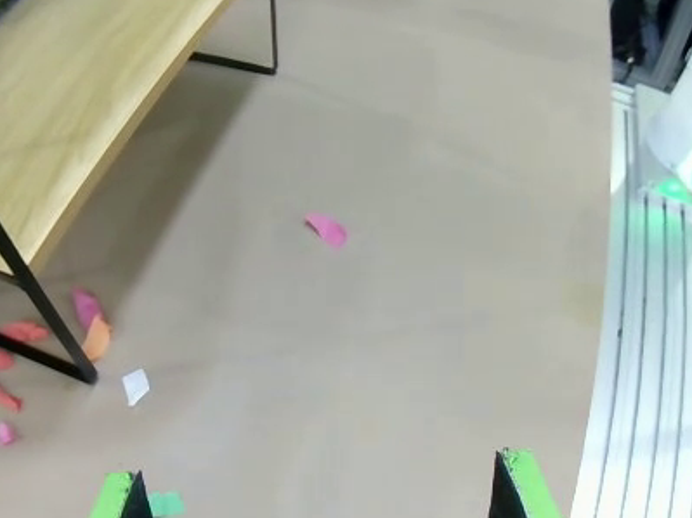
**Question:** Tell me how much more distant the spot at [283, 45] is than the spot at [9, 414]. Measure in millimetres.
**Answer:** approx. 274 millimeters

**Question:** camera to the spot at [626, 364] distance pls
Measure in millimetres.
**Answer:** approx. 679 millimeters

**Question:** Which is more close to camera, the spot at [214, 243] or the spot at [314, 515]?
**Answer:** the spot at [314, 515]

**Question:** Report the depth value at the spot at [548, 54]. Measure in millimetres.
**Answer:** approx. 761 millimeters

**Question:** I need the actual distance from the spot at [283, 45] to the spot at [314, 515], not the on-screen one. Measure in millimetres.
**Answer:** approx. 537 millimeters

**Question:** Say how far the spot at [509, 179] is from the spot at [9, 414]. Measure in millimetres.
**Answer:** approx. 519 millimeters

**Question:** Estimate the camera's range to the spot at [509, 179]. Measure in millimetres.
**Answer:** approx. 629 millimeters

